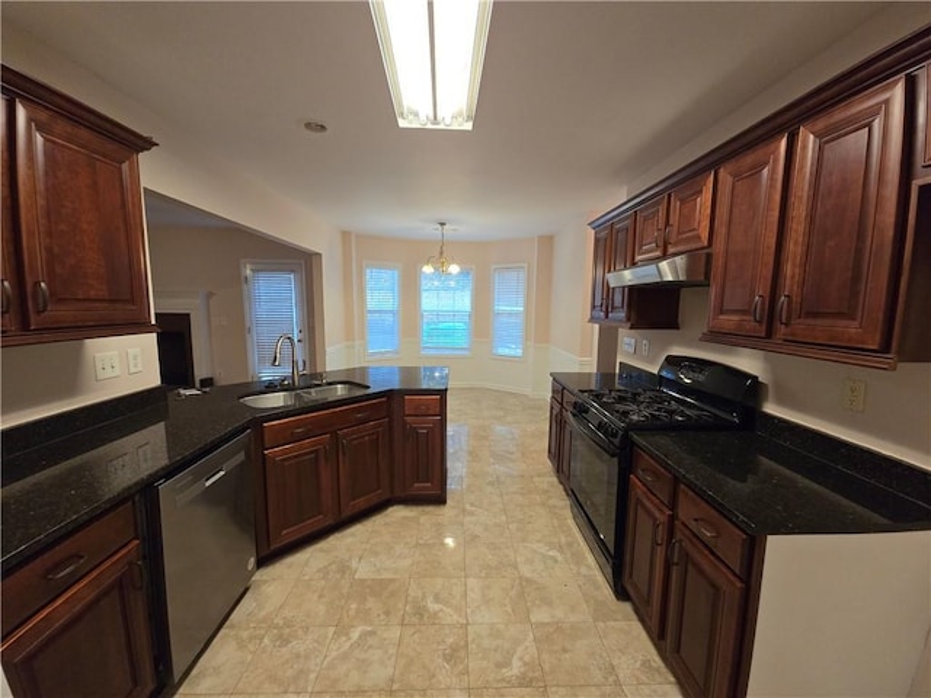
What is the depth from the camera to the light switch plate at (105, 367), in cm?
179.5
